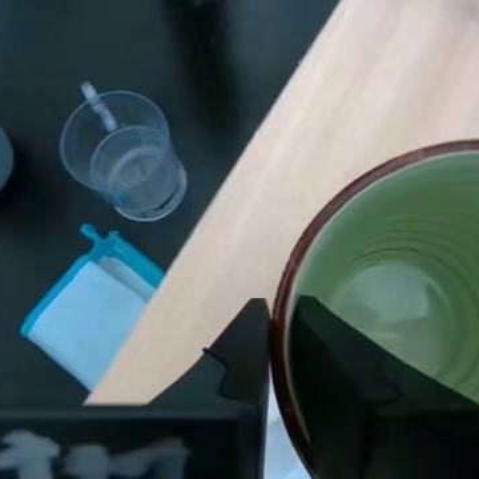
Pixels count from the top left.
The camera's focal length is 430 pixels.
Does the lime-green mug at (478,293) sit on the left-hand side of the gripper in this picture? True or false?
false
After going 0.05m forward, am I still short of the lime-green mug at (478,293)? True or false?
false
